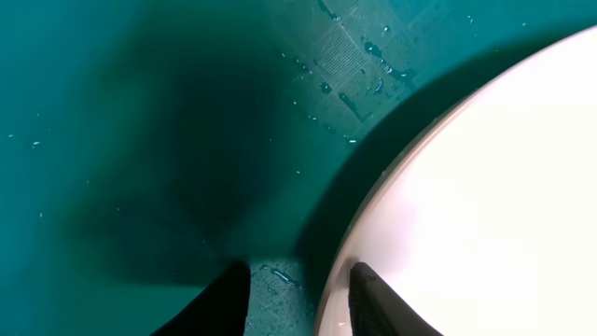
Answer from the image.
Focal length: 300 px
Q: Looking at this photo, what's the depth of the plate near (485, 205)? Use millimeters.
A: ~97 mm.
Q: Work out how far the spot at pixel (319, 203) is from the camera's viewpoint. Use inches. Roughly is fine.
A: ~4 in.
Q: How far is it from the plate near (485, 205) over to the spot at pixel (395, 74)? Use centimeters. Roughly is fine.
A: ~5 cm.
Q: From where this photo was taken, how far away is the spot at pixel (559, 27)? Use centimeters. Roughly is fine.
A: ~9 cm.
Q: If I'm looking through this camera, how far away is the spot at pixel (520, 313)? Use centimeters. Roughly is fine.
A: ~11 cm.
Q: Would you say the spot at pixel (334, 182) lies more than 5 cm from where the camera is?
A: Yep.
